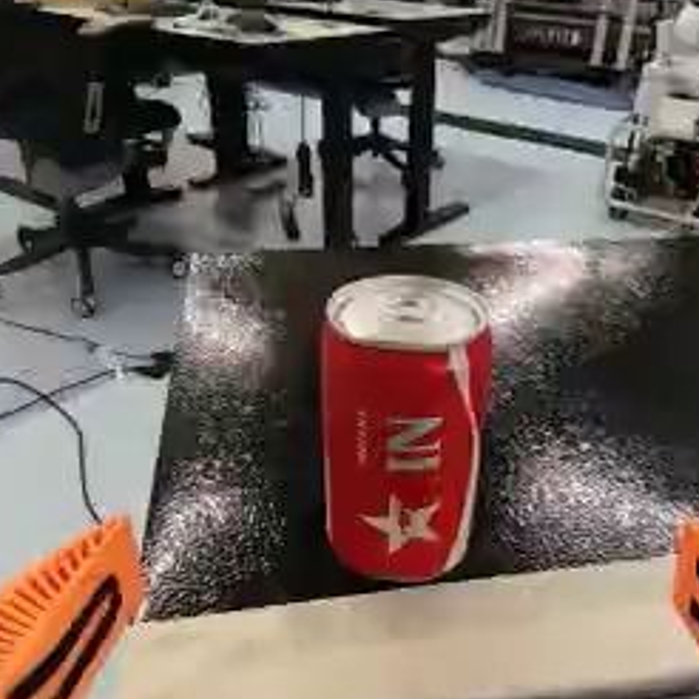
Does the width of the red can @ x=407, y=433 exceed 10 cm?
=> no
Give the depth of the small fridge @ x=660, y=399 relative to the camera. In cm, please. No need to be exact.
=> About 38 cm from the camera.
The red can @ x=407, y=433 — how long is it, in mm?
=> I'd say 112 mm.
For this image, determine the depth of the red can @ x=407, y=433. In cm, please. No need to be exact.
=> The depth is 22 cm.
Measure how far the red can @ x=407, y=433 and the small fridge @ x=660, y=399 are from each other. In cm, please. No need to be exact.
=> Approximately 21 cm.
